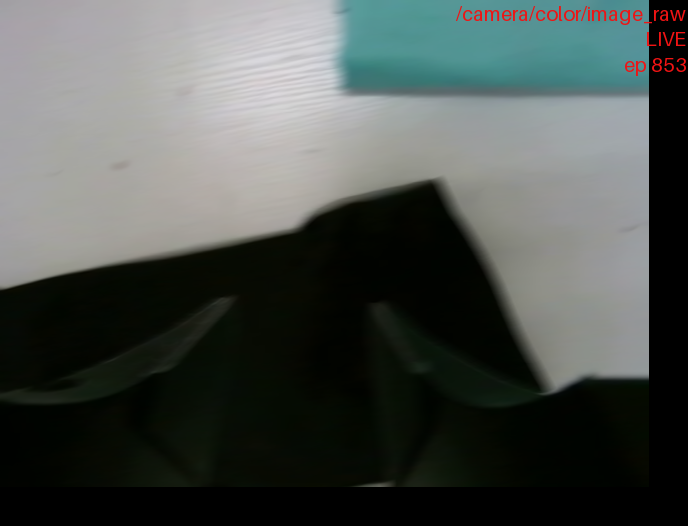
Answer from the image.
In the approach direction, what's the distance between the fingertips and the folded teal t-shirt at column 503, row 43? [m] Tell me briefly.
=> 0.166 m more.
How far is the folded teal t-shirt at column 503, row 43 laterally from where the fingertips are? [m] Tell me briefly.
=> Probably 0.110 m to the right.
